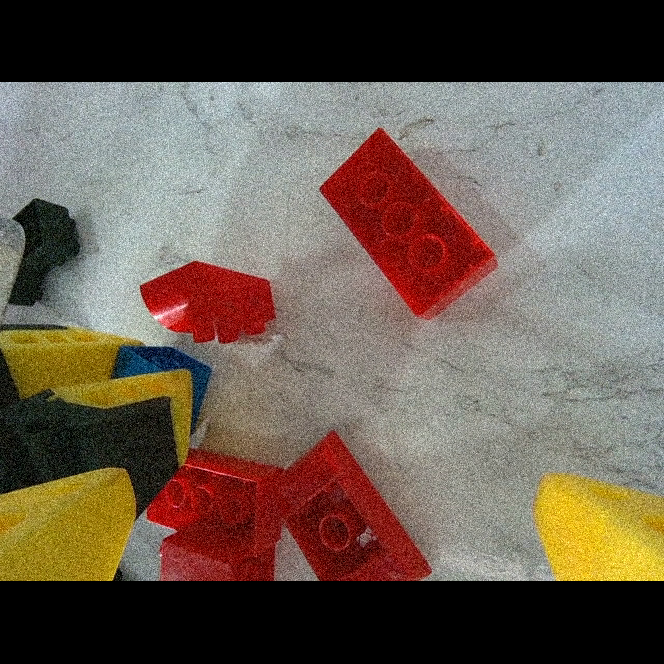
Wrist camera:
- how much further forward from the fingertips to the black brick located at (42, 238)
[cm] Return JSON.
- {"estimate_cm": 16.7}
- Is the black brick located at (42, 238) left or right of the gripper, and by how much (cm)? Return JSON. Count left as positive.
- {"left_cm": 17.2}
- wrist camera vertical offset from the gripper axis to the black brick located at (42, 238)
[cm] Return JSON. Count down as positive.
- {"down_cm": -2.4}
